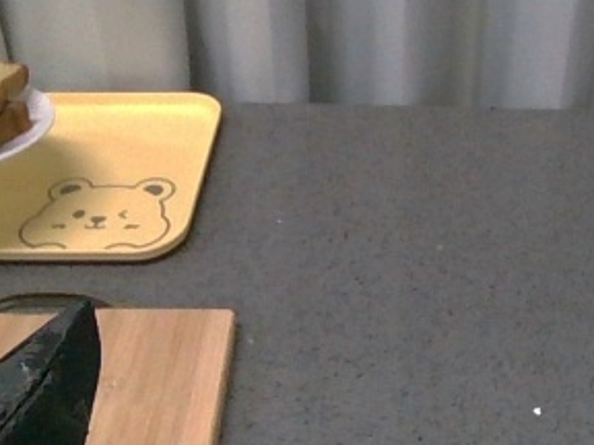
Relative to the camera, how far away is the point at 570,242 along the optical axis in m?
0.564

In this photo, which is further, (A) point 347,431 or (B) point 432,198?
(B) point 432,198

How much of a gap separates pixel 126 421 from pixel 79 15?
0.403m

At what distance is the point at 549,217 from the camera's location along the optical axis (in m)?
0.588

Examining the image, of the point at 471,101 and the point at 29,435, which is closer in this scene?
the point at 29,435

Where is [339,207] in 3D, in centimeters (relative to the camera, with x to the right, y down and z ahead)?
(3.2, -1.2, 60.9)

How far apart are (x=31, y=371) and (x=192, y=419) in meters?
0.357

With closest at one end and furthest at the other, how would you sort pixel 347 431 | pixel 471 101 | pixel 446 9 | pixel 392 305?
1. pixel 347 431
2. pixel 392 305
3. pixel 446 9
4. pixel 471 101

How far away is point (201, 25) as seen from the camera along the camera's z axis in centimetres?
73.8

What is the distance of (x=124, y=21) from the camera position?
710mm

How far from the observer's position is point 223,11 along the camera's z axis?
716 mm

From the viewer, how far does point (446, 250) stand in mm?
561

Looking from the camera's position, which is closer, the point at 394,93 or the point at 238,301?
the point at 238,301

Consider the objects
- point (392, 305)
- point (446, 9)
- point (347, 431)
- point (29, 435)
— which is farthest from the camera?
point (446, 9)

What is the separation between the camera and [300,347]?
0.492 m

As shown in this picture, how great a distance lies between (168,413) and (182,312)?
3.09 inches

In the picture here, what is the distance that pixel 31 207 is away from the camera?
0.620 meters

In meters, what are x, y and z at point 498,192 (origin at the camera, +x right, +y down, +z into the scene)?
(0.153, -0.023, 0.616)

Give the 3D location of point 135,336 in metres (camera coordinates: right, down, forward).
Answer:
(-0.092, 0.065, 0.488)

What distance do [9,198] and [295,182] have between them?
216mm

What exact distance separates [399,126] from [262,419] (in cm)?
33.5

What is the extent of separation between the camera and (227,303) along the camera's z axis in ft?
1.734

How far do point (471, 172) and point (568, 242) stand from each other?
10.8 cm
